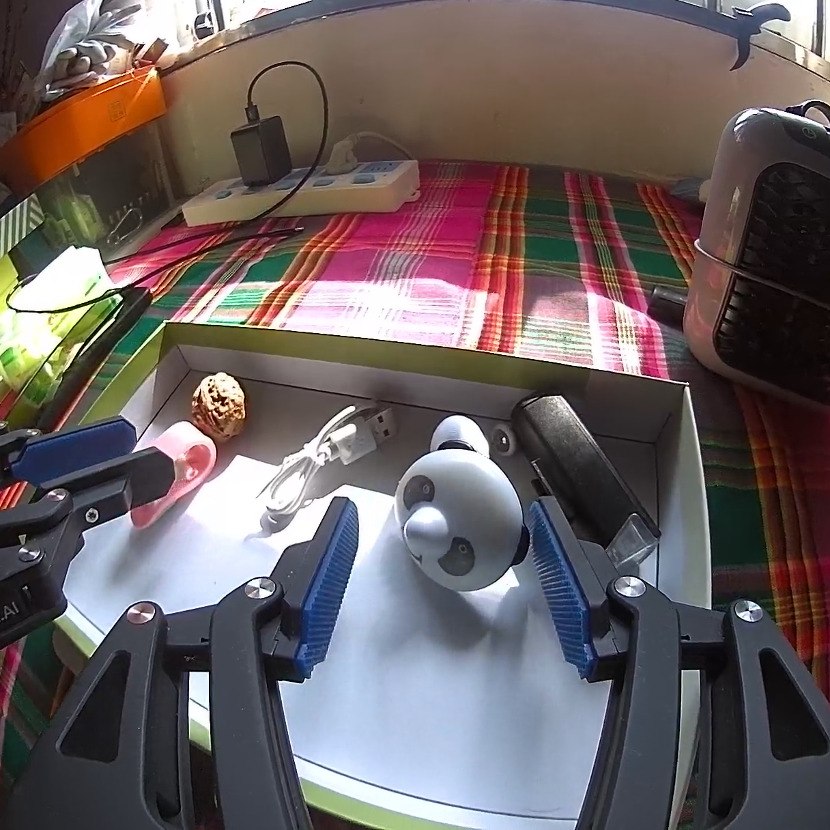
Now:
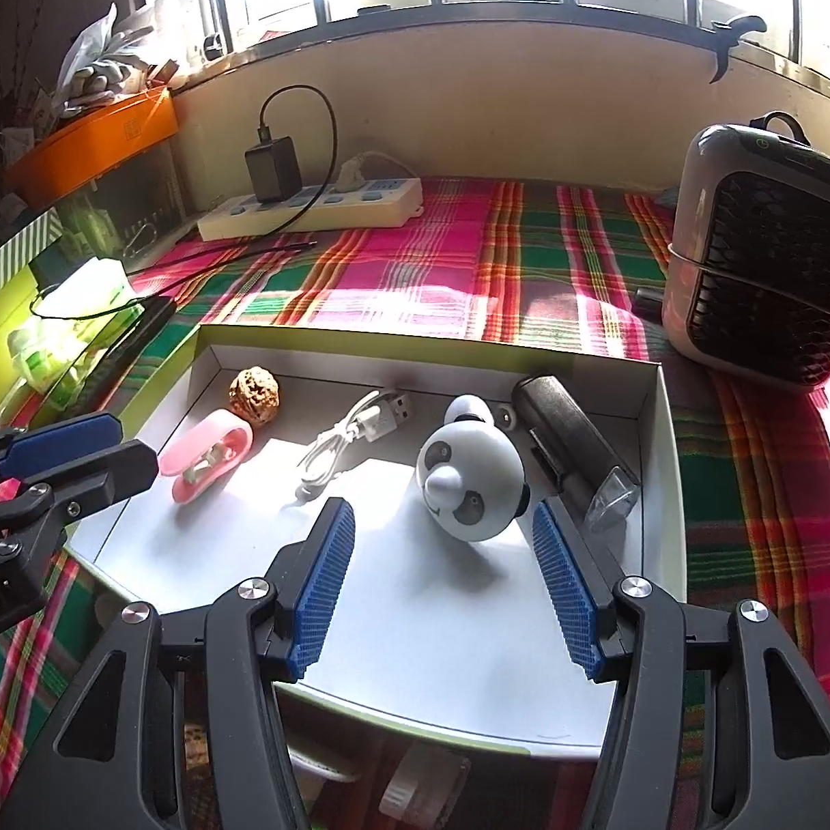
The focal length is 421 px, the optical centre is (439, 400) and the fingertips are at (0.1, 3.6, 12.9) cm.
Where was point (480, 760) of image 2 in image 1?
out of view
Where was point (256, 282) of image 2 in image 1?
[236, 271]
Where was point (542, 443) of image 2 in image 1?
[546, 477]
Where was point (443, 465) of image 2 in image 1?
[425, 506]
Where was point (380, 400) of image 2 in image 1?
[357, 417]
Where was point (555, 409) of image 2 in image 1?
[562, 438]
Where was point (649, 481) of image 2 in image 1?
[668, 519]
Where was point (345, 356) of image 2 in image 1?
[322, 362]
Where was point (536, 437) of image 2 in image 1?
[539, 470]
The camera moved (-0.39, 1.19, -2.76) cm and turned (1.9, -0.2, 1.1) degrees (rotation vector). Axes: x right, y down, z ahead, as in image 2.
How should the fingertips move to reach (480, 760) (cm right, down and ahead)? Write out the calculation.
Match in image 1: out of view, so can't triangulate
Depth by eye ≈ 8.0 cm
Right of the camera ≈ 1.0 cm
Down from the camera ≈ 9.5 cm
From the fingertips = (right, down, depth) - fingertips = (1.0, 9.5, 8.0) - (0.1, 3.6, 12.9) = (0.9, 5.9, -4.9) cm
Between the fingers? no
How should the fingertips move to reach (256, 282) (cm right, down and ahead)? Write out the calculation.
Match in image 1: (236, 271)
Lens distortion: too large to triangulate
Depth by eye ≈ 30.9 cm
Right of the camera ≈ -14.9 cm
Down from the camera ≈ -9.6 cm
From the fingertips = (right, down, depth) - fingertips = (-14.9, -9.6, 30.9) - (0.1, 3.6, 12.9) = (-15.0, -13.2, 18.0) cm
Between the fingers? no
